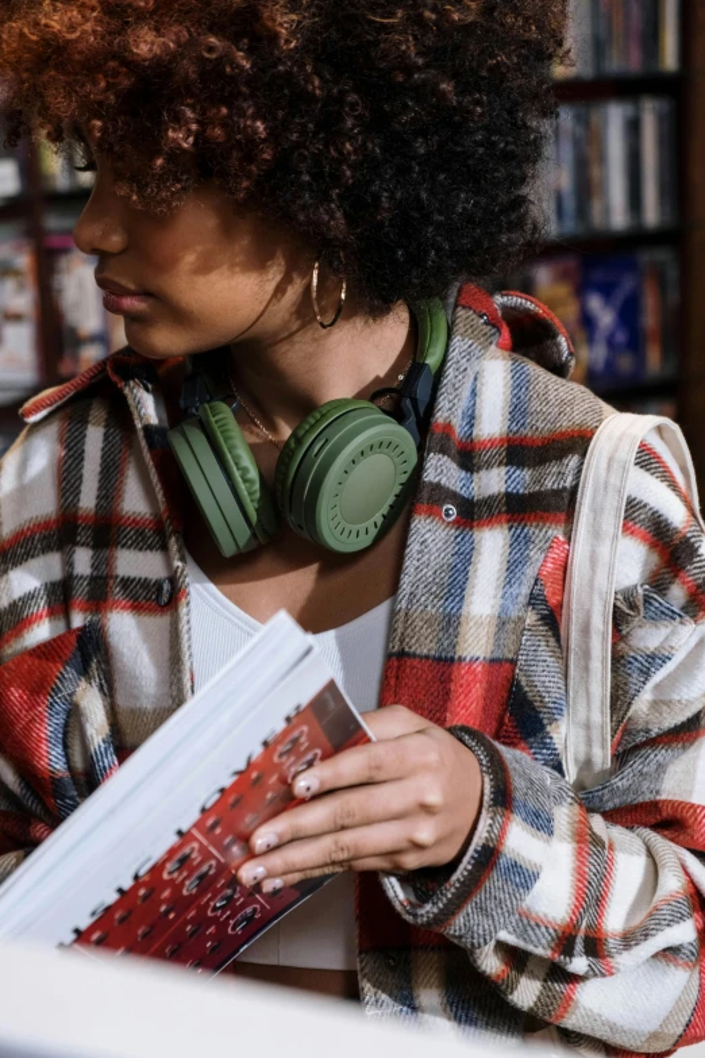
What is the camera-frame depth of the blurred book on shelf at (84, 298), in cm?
254.7
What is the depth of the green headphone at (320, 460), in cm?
95.9
